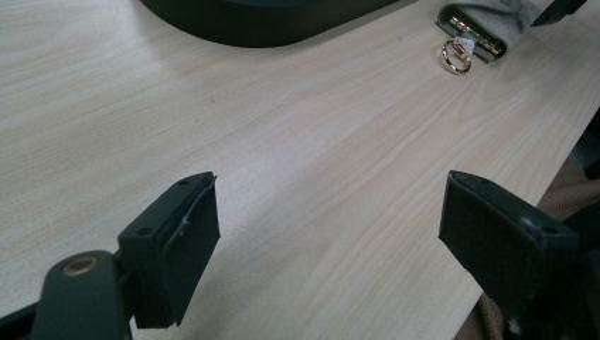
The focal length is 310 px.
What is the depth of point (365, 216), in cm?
16.0
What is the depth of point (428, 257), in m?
0.158
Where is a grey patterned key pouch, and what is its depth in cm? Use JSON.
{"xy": [490, 21], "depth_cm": 24.7}
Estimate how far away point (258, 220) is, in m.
0.144
